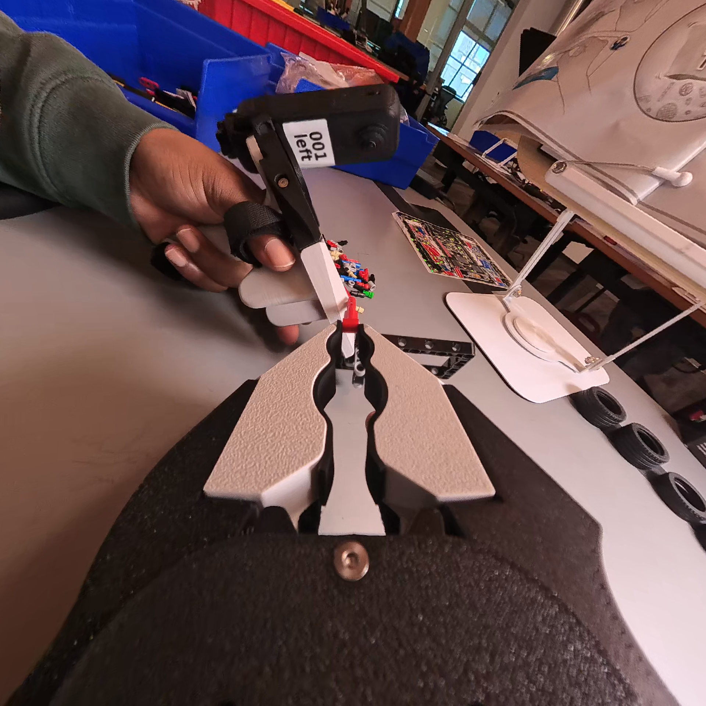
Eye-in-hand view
| nearer item, point x=537, y=342 vs point x=615, y=85 | point x=615, y=85 |
| additional distance point x=397, y=333 beyond point x=233, y=313 | 6.4 cm |
| point x=478, y=671 depth (from camera) | 3.9 cm |
